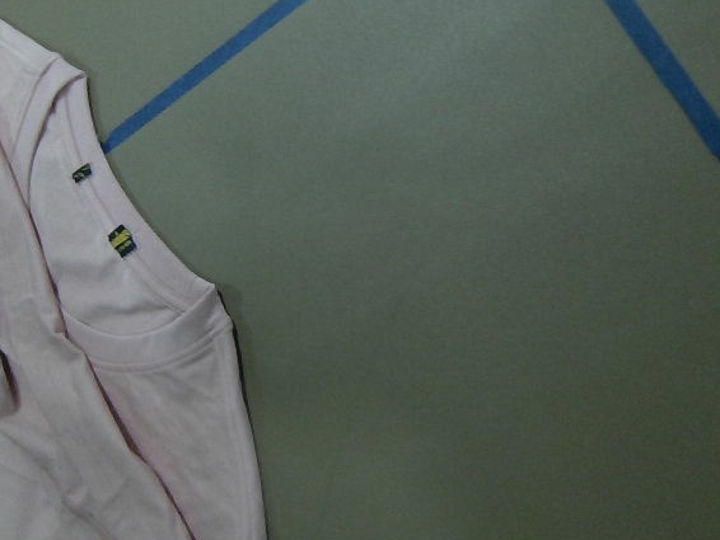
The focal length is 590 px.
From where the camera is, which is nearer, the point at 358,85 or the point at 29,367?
the point at 358,85

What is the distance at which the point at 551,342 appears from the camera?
0.264 meters

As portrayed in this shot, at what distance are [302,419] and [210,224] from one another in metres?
0.114

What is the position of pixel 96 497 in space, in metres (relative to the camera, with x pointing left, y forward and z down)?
(0.147, 0.326, 0.127)

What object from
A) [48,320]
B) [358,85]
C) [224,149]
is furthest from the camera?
[48,320]

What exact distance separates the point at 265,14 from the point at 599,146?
182 millimetres

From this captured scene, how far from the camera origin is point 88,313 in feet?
1.106

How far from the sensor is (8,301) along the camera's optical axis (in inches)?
13.76

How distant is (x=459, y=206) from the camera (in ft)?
0.910

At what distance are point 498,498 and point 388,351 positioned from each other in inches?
3.24

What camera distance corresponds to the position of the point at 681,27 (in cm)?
25.1

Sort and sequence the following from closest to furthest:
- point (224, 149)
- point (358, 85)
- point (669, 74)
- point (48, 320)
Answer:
point (669, 74) < point (358, 85) < point (224, 149) < point (48, 320)

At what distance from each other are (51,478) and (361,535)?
18.6 cm

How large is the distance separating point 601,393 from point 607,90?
0.132m

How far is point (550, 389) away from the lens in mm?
264

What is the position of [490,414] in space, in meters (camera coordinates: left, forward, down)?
(-0.059, 0.271, 0.066)

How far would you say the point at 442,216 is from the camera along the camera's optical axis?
0.918 ft

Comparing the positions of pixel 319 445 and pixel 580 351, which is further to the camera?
pixel 319 445

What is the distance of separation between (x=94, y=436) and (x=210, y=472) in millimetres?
71

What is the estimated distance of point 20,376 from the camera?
1.137ft

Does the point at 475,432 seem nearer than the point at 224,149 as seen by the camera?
Yes

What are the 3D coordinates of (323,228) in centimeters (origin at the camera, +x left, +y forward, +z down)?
(1.8, 29.7, -2.1)

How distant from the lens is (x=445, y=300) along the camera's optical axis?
0.913 feet
